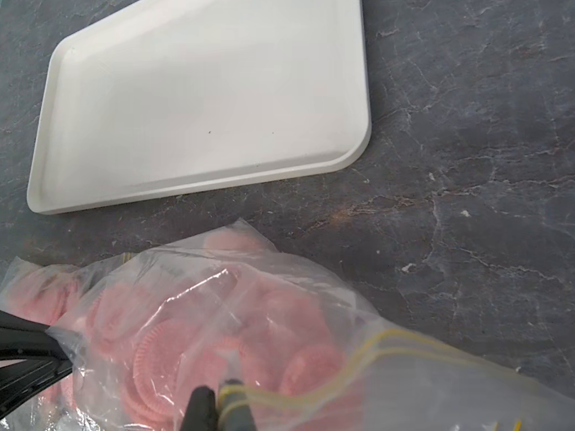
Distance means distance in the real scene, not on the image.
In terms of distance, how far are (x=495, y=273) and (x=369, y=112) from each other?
0.412 feet

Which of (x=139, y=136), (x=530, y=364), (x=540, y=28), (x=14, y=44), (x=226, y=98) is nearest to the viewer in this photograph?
(x=530, y=364)

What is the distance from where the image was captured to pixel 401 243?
10.80 inches

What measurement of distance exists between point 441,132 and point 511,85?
4.8 centimetres

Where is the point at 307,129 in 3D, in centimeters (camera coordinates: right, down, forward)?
(1.3, -6.7, 31.4)

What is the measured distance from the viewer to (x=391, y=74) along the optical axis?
0.30m

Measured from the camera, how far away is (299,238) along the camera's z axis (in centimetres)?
29.9

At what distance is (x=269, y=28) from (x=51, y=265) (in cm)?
33.6

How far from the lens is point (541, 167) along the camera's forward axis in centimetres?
26.0

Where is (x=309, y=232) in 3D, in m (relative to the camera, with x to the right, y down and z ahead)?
(0.014, 0.012, 0.297)

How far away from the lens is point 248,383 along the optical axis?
0.609ft

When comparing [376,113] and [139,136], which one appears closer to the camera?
[376,113]

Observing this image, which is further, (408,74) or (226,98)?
(226,98)

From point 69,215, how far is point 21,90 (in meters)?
0.26

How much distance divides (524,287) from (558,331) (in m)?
0.03

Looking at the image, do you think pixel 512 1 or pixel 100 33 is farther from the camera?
pixel 100 33

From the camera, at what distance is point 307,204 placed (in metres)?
0.30

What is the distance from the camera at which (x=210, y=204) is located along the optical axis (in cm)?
33.4

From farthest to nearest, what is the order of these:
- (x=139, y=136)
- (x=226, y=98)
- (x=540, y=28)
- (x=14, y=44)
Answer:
1. (x=14, y=44)
2. (x=139, y=136)
3. (x=226, y=98)
4. (x=540, y=28)

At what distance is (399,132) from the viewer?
29.2 centimetres

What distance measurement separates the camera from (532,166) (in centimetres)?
26.1

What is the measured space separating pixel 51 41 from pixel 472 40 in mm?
548

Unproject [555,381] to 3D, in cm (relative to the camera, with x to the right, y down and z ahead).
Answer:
(13.8, 8.2, 23.4)
